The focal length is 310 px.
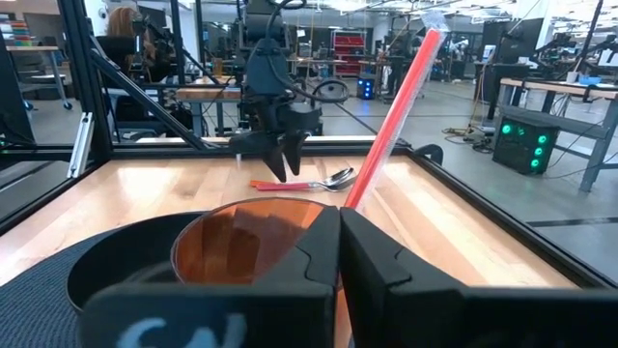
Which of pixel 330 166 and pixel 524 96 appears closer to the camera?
pixel 330 166

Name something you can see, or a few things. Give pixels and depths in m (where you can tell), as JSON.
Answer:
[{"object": "red straw", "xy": [391, 115]}, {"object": "orange cup", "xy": [241, 232], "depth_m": 0.196}]

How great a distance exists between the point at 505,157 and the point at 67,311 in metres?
3.63

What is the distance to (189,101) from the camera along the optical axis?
7.055 ft

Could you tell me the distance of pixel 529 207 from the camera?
2332 mm

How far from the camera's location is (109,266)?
33.2 cm

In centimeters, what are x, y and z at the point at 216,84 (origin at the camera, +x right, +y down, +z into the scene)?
(-66.9, -65.9, 229.9)

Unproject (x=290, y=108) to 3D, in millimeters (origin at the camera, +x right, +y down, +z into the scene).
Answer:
(-28, -104, 500)

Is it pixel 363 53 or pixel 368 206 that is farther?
pixel 363 53

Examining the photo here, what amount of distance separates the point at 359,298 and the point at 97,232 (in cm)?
52.8

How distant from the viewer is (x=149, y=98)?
2.543 feet

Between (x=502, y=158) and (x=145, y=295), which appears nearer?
(x=145, y=295)

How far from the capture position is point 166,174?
71.4 cm

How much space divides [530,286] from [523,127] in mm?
3133

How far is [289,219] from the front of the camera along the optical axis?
0.643 feet

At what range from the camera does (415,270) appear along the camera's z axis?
2.52 inches

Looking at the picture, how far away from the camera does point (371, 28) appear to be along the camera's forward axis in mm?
4947

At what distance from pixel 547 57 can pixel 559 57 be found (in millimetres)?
104
